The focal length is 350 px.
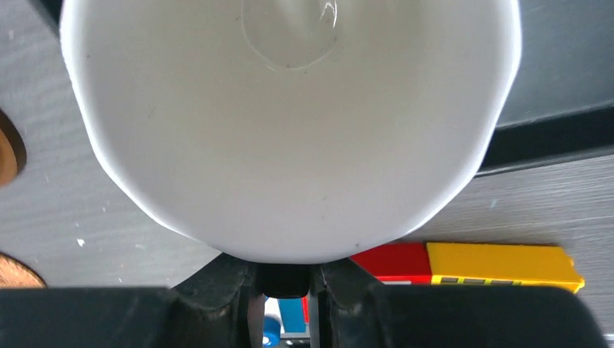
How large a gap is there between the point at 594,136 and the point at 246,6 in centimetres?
19.1

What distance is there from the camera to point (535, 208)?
0.247 metres

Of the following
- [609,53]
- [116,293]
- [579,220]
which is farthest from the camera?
[579,220]

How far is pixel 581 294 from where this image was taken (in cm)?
29.7

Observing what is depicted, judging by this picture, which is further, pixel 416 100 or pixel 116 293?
pixel 416 100

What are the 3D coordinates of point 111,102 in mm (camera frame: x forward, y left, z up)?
(81, 46, 17)

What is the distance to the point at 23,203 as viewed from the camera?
310 millimetres

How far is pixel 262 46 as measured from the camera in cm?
15.0

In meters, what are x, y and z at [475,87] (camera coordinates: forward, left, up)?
(0.082, -0.039, 0.020)

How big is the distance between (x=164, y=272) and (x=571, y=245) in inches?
14.11

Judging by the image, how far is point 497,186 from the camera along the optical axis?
24.0 centimetres

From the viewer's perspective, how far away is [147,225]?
0.309 metres

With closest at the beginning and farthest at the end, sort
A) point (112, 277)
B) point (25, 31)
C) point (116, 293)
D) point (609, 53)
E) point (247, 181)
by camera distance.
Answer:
point (116, 293), point (247, 181), point (609, 53), point (25, 31), point (112, 277)

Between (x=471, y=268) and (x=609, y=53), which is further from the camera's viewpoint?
(x=471, y=268)

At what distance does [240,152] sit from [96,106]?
0.040 meters

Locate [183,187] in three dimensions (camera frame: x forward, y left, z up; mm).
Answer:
(93, 33, -4)

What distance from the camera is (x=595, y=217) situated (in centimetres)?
24.7

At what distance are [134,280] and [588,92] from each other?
413 millimetres

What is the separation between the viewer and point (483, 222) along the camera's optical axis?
10.28 inches

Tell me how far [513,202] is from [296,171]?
0.206m

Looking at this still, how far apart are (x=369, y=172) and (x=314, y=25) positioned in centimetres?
8.9

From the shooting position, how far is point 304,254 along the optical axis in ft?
0.312
